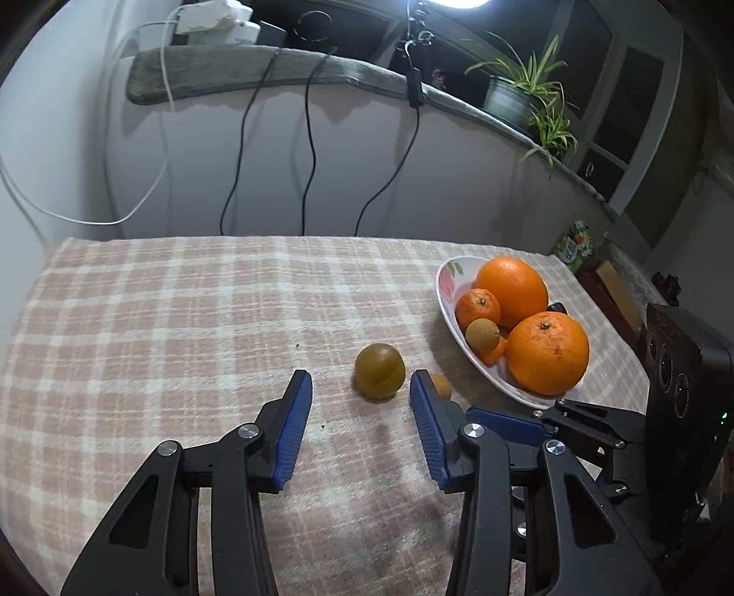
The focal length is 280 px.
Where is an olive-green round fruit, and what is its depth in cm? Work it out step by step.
Position in the image: (378, 367)
Edges: (380, 343), (380, 399)
Span in pixels = 399 - 343 = 56 px
Physical span ≈ 3.5 cm
Depth = focal length * physical span / span in pixels = 280 * 3.5 / 56 = 17.5 cm
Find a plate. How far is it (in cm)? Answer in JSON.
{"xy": [457, 274], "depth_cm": 26.4}
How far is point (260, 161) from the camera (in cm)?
36.5
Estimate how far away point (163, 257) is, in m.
0.203
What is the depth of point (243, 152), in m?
0.345
